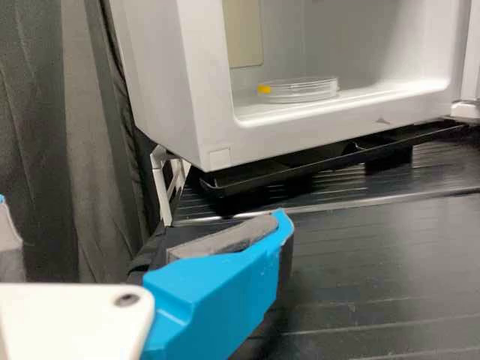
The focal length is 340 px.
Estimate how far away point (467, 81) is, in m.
0.373
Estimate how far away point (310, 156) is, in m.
0.332
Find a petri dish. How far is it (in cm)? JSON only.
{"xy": [309, 88], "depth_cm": 36.9}
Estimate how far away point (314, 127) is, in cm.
31.8
